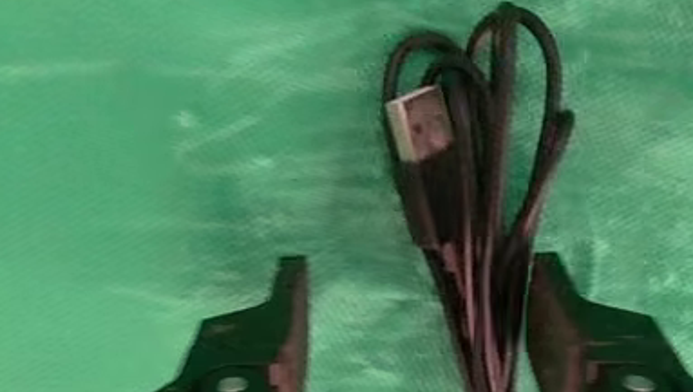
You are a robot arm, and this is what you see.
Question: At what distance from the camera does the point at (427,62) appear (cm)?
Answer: about 16.3 cm

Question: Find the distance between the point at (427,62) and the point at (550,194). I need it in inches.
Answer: about 1.5 in

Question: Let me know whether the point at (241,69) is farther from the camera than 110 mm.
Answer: yes

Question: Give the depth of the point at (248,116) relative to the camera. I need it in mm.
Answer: about 164 mm

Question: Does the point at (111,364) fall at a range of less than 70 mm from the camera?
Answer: no

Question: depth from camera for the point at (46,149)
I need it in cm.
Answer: about 16.2 cm

